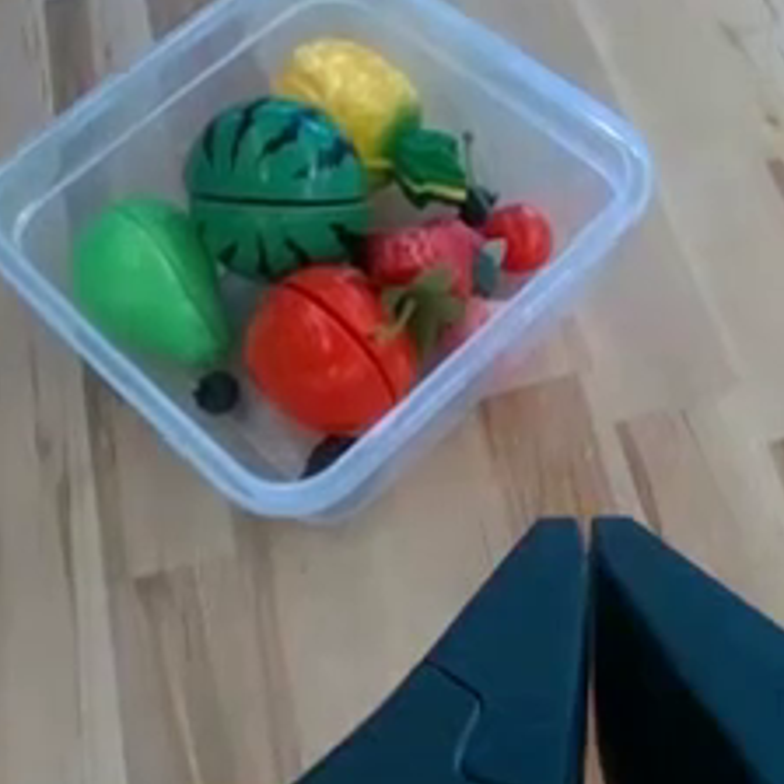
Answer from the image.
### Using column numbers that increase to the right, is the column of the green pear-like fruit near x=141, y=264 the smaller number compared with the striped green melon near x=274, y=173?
Yes.

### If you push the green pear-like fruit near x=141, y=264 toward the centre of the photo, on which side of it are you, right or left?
Left.

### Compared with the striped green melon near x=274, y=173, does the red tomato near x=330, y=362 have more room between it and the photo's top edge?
Yes.

